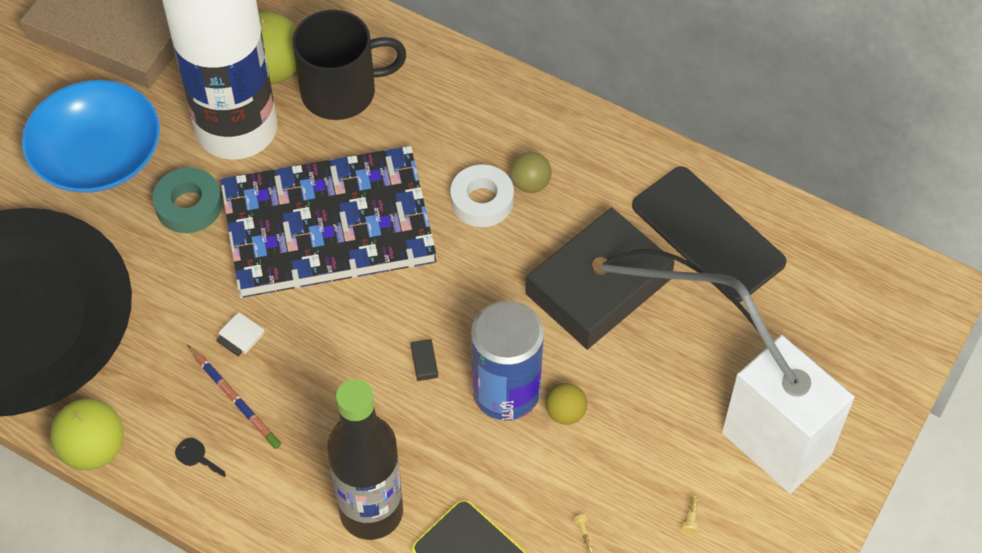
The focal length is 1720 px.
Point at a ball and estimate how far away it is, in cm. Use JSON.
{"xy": [531, 172], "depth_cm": 175.3}
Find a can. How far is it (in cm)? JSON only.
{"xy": [506, 360], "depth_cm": 154.7}
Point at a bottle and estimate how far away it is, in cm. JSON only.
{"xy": [364, 465], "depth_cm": 146.0}
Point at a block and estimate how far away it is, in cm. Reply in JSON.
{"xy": [424, 359], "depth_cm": 167.1}
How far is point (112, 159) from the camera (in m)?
1.804
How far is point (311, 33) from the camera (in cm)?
181.9
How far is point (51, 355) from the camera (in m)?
1.682
